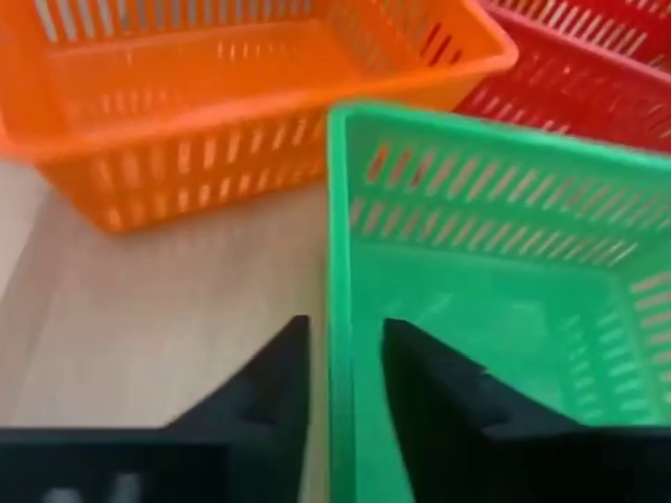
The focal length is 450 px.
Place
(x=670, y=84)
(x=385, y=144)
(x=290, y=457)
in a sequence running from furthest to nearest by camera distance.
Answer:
(x=670, y=84) → (x=385, y=144) → (x=290, y=457)

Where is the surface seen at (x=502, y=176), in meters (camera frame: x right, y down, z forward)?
(0.049, -0.022, 0.137)

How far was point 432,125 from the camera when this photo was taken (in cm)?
11.7

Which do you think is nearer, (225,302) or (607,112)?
(225,302)

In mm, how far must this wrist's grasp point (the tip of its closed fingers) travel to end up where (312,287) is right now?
51

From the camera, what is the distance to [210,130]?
0.112m

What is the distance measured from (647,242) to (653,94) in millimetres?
57

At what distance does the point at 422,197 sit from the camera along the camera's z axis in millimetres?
143

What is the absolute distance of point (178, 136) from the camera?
0.349ft

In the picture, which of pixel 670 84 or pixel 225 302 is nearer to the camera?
pixel 225 302

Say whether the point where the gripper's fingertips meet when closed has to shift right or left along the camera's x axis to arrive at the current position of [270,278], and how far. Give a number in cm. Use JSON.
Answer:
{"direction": "left", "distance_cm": 2.7}

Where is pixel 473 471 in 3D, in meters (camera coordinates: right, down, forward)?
(0.019, 0.030, 0.063)

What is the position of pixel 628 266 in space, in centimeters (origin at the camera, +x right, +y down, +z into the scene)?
(11.5, 0.6, 18.4)

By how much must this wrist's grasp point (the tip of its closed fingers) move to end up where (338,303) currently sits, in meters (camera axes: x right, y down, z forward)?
(-0.003, -0.009, -0.023)

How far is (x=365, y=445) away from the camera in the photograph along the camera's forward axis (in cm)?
13.2

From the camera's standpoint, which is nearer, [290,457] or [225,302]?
[290,457]

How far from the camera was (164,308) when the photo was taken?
141 millimetres

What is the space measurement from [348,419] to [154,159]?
82 millimetres

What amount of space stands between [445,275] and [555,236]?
0.041 meters

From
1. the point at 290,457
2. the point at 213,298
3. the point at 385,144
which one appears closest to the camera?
the point at 290,457

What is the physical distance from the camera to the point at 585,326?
17.9 centimetres

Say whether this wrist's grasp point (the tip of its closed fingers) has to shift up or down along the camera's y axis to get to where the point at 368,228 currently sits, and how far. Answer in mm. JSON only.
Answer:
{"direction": "up", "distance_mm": 27}

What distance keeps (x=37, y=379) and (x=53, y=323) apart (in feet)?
0.054

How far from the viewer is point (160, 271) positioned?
146 mm

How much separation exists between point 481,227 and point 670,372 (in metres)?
0.087

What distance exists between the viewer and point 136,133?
0.334 feet

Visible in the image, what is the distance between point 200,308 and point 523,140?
0.108 m
